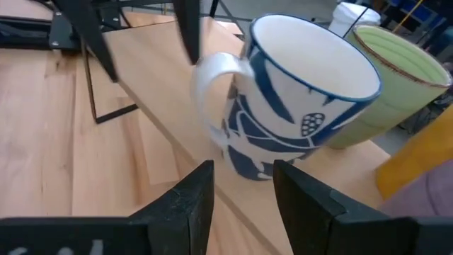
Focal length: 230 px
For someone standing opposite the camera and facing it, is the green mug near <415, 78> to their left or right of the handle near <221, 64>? left
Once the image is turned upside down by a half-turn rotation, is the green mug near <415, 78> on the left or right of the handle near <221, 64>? left
